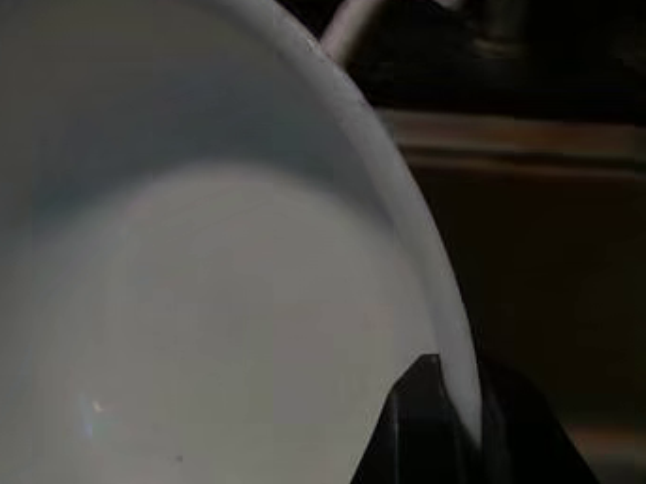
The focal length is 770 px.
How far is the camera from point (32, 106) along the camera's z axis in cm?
13.3

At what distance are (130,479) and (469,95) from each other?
0.997ft

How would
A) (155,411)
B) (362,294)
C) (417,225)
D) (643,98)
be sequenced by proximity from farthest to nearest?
(643,98) → (155,411) → (362,294) → (417,225)

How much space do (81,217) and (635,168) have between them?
1.051 ft

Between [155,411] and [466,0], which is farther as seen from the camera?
[466,0]

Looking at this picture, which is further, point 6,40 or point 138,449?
point 138,449

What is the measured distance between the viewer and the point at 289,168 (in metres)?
0.12

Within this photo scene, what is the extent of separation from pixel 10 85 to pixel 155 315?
0.05 meters

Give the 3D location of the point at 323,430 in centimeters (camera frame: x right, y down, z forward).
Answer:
(0.0, 3.2, 12.8)

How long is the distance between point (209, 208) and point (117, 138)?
20 millimetres

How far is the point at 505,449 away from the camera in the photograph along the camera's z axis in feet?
0.25

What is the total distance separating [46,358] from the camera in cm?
15.7

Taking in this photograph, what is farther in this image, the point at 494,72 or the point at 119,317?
the point at 494,72

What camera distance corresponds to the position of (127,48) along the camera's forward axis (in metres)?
0.12

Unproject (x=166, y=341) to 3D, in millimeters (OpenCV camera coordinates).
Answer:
(-29, 19, 147)

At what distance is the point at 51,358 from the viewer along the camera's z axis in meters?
0.16

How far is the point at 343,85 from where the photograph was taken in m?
0.08

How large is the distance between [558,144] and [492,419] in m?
0.34

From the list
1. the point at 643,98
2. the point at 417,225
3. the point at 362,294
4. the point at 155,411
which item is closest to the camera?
the point at 417,225

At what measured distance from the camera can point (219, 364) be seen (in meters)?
0.14

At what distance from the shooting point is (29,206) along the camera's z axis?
0.15 m

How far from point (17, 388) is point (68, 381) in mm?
10

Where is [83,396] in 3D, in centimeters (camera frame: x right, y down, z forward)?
(-4.8, 3.1, 15.7)
